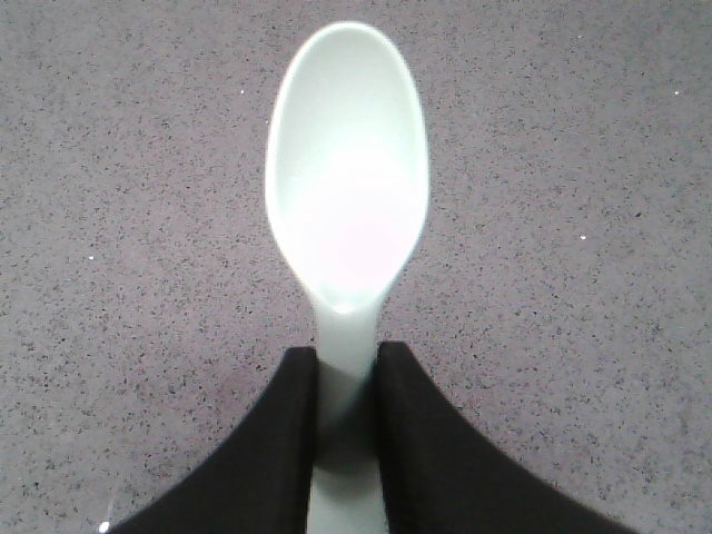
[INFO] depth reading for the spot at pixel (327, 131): 10.8 cm
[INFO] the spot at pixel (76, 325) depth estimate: 37.2 cm
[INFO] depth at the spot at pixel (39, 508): 32.4 cm
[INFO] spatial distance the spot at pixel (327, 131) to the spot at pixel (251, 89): 38.7 cm
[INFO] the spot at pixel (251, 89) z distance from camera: 47.1 cm
